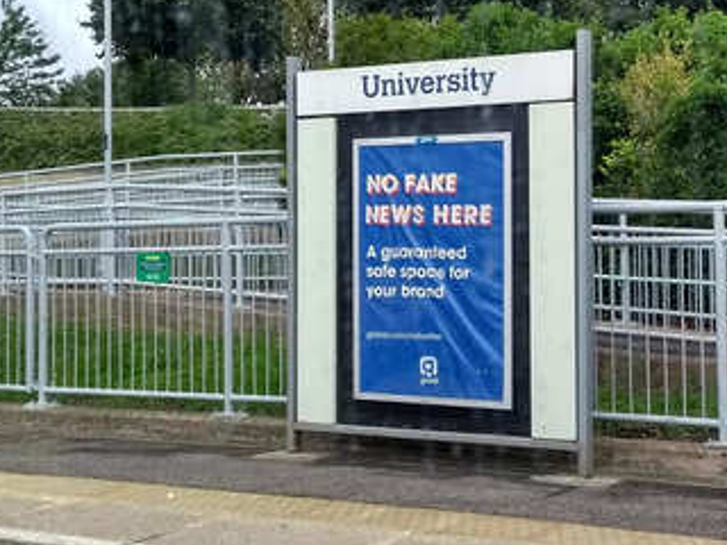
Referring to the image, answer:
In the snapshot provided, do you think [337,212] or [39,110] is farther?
[39,110]

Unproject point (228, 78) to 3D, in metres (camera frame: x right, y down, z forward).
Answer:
(-4.89, -7.09, 50.18)

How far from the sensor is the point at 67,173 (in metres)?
33.9

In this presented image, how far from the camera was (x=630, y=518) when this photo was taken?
6586 mm

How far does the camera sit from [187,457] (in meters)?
8.92

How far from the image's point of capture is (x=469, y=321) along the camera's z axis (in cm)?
804

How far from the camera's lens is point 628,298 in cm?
832

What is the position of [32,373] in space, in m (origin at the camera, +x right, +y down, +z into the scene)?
(-2.59, 0.79, 11.07)

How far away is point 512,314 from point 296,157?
1910 mm

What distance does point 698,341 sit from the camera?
788cm

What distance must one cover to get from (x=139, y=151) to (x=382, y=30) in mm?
12605

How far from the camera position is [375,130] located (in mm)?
8462

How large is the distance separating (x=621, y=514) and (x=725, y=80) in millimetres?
11886

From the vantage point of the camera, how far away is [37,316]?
1106 centimetres

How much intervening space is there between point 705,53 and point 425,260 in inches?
485

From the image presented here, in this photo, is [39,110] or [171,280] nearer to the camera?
[171,280]

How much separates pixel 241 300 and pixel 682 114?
30.3ft

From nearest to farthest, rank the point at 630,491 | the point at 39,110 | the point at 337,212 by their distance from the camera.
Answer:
the point at 630,491 < the point at 337,212 < the point at 39,110

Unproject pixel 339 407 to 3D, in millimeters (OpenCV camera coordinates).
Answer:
(-143, 842, 8590)

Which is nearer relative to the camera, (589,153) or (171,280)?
(589,153)

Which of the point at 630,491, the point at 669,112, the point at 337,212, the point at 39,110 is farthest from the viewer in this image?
the point at 39,110

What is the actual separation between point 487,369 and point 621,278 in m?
1.10

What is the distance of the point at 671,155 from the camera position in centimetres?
1752
